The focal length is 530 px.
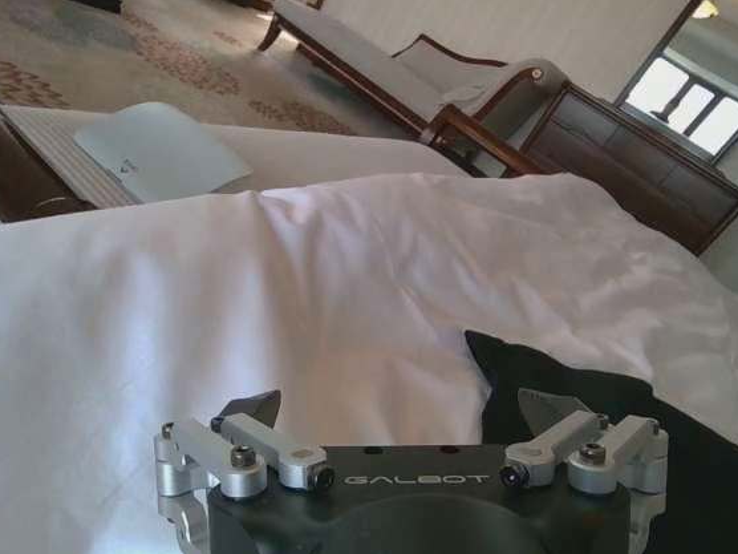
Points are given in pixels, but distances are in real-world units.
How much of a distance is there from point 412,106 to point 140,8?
1612mm

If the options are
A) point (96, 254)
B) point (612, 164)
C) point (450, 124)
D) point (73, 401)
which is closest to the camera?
point (73, 401)

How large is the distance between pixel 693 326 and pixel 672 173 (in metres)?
2.32

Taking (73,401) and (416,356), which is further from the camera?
(416,356)

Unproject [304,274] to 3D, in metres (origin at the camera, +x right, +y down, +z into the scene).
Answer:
(-0.042, -0.002, 0.343)

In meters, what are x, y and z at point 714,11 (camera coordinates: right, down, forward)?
(1.920, -1.475, 2.879)

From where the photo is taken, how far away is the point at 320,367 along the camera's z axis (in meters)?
0.31

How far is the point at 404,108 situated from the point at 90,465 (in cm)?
311.7

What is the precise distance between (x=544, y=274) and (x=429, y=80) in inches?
128.51

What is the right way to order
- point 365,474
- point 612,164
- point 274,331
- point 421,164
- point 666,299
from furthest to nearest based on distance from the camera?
point 612,164 > point 421,164 > point 666,299 > point 274,331 > point 365,474

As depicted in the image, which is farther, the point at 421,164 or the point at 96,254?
the point at 421,164

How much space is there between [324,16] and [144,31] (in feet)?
4.26

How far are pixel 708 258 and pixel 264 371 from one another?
11.663 feet

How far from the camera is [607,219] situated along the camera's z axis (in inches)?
51.05

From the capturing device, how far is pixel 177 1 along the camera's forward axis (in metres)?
3.42

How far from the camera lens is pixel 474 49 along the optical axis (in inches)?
141.04

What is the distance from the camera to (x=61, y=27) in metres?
2.15

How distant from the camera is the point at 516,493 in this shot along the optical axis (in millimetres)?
118

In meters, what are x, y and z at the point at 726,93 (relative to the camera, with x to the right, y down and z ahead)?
(2.021, -1.036, 2.925)

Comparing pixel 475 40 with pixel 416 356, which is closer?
pixel 416 356

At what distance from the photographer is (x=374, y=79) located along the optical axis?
316.1cm

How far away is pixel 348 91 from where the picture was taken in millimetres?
3786

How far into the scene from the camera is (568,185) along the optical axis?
1.33m
